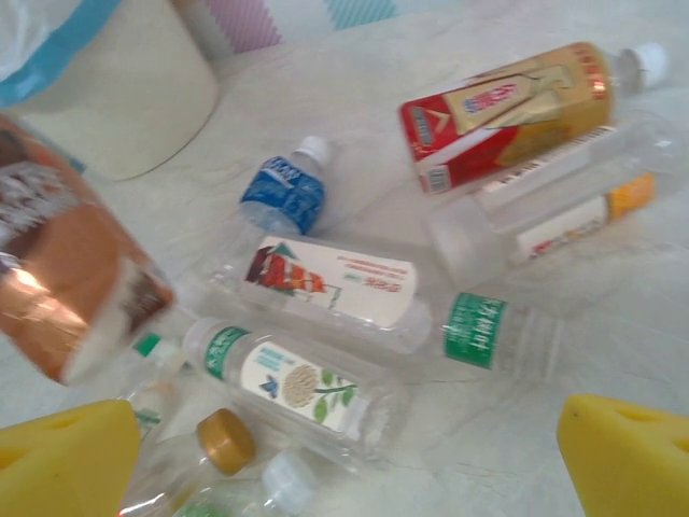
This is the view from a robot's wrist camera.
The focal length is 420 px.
Does the brown-labelled bottle located at (x=65, y=281) lie farther from the camera than the flower-labelled bottle located at (x=296, y=388)? Answer in JSON.
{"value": false}
Tell me if pixel (x=662, y=198) is nearer to the camera than 100 mm. Answer in JSON.
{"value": false}
Taking depth into account, what's the distance between the flower-labelled bottle located at (x=296, y=388) and the brown-labelled bottle located at (x=65, y=281) in mm? Answer in JSON.
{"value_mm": 135}
Does the gap between the lens and pixel (x=657, y=247) exceed 200 mm? Answer in JSON.
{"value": true}
Estimate depth: pixel (x=103, y=492). Report lengths in mm. Answer in JSON.
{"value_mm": 82}
What's the depth of pixel (x=630, y=133) in this frame in mm? Answer in JSON.
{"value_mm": 252}
How long would a straight line from pixel (x=661, y=144) to pixel (x=394, y=267) be in mm? Answer in JSON.
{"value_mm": 173}
Find the depth of pixel (x=394, y=267). Report lengths in mm. Answer in JSON.
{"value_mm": 254}
